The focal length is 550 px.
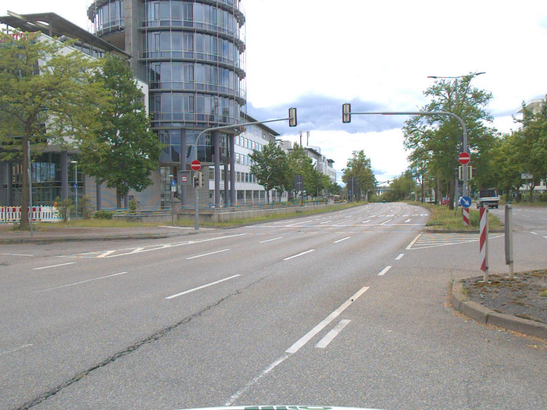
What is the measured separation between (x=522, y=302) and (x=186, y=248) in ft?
47.1

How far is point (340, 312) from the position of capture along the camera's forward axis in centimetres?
788

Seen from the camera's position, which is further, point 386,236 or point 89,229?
point 89,229

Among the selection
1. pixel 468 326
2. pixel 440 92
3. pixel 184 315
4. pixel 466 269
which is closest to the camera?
pixel 468 326

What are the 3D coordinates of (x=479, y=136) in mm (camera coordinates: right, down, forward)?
(13015, -4129, 35304)

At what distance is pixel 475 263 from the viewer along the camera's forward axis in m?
13.2

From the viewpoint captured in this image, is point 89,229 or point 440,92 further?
point 440,92

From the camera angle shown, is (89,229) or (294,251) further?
(89,229)

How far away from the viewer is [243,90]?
236ft

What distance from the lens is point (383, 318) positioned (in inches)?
296

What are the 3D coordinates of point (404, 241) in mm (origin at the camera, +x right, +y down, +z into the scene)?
(4828, 1286, 20407)

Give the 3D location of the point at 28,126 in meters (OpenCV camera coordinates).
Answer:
(-12.62, -3.83, 28.06)

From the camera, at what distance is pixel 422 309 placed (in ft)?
26.6

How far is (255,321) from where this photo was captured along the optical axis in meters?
7.44

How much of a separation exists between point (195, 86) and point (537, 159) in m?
42.5

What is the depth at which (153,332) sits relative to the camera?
6.95 metres

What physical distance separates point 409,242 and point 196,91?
49.5 metres

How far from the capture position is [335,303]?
872cm

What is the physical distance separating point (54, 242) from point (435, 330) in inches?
836

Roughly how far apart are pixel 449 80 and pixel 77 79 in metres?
31.4

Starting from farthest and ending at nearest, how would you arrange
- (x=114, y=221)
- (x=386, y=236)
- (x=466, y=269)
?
(x=114, y=221), (x=386, y=236), (x=466, y=269)

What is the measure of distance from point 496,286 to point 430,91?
1624 inches

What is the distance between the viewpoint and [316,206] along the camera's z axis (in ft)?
230
